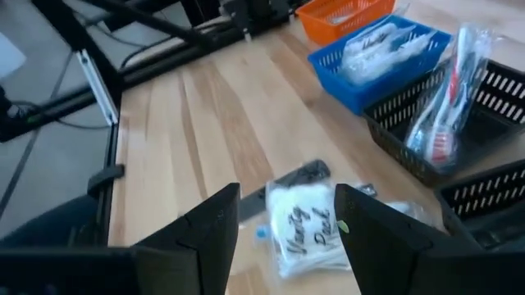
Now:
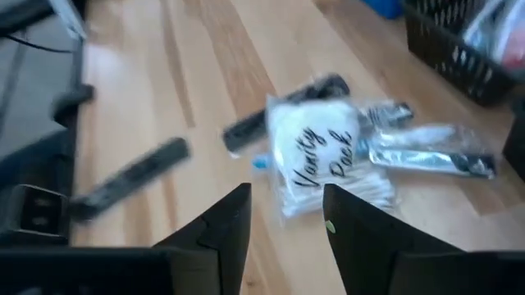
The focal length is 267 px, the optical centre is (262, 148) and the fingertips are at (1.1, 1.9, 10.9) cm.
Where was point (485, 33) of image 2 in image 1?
[423, 134]
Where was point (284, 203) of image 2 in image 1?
[279, 266]
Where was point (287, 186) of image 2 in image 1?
[282, 252]
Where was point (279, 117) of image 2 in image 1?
[275, 198]
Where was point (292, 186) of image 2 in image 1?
[285, 252]
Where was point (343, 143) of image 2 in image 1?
[323, 218]
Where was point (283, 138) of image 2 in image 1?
[278, 213]
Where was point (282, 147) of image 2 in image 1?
[278, 221]
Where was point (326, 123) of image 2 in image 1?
[310, 202]
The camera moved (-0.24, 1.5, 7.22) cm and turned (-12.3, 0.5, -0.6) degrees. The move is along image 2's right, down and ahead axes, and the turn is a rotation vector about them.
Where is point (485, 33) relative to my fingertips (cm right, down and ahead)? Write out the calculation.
In image 1: (423, 134)
Lens distortion: small
Without the rotation = (423, 134) rotated by (12.3, -0.5, 0.6) degrees = (426, 77)
Shift in x = 426 - 485 = -59 px
Pixels from centre = 426 - 262 = 164 px
Depth = (focal length * move right - pixels from centre * move ahead) / shift = (267 * (-0.24) - 164 * 7.22) / (-59) = (-64.08 - 1184.08) / (-59) = -1248.16 / (-59) = 21.2 cm
Right of the camera ~ 17.9 cm
Down from the camera ~ -9.3 cm
Offset = (right, down, depth) - fingertips = (17.9, -9.3, 21.2) - (1.1, 1.9, 10.9) = (16.8, -11.2, 10.3) cm
Would the fingertips close on that exact spot? no
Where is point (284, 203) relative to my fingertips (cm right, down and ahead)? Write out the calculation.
In image 1: (279, 266)
Lens distortion: small
Without the rotation = (279, 266) rotated by (12.3, -0.5, 0.6) degrees = (275, 203)
Shift in x = 275 - 284 = -9 px, too small to triangulate
Depth by eye ~ 18.9 cm
Right of the camera = (x - centre x) * depth / focal length = (284 - 262) * 18.9 / 267 = 1.6 cm
Down from the camera = (y - centre y) * depth / focal length = (203 - 148) * 18.9 / 267 = 3.9 cm
Offset = (right, down, depth) - fingertips = (1.6, 3.9, 18.9) - (1.1, 1.9, 10.9) = (0.5, 2.0, 8.0) cm
Would the fingertips close on that exact spot? no
